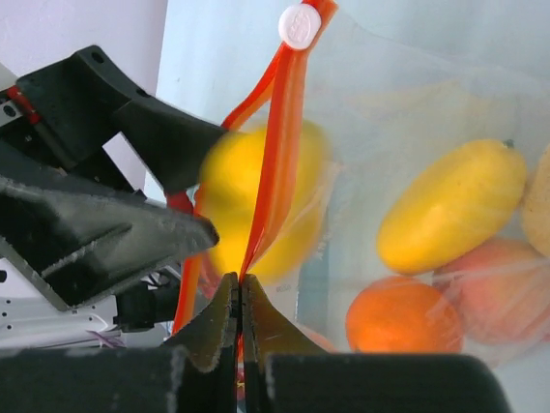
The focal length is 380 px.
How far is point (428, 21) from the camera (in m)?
0.357
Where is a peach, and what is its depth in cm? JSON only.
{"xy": [497, 285], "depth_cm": 27.5}
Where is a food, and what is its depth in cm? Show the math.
Position in the image: (400, 314)
Opposite edges: (347, 314), (457, 314)
Size in the image = 457 − 347 = 110 px
Actual size ≈ 7.8 cm
Distance from the camera = focal length × actual size ÷ size in the image = 380 × 7.8 ÷ 110 = 26.9 cm
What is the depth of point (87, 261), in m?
0.170
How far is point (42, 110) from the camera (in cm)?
19.6
